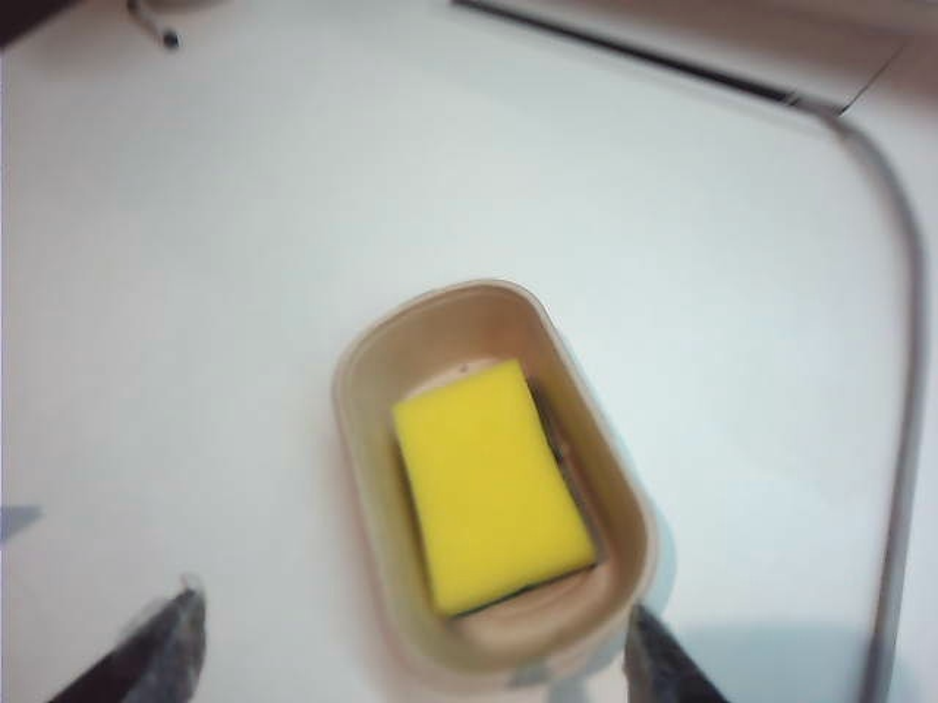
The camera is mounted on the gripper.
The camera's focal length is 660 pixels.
Give the distance from the end effector fingertips to the box at (353, 441). [centimeters] Just the number.
Answer:
22.3
Estimate the straight-line distance from the gripper tips to the yellow cleaning sponge at (491, 485). [centimeters] Just the number.
Answer:
20.2
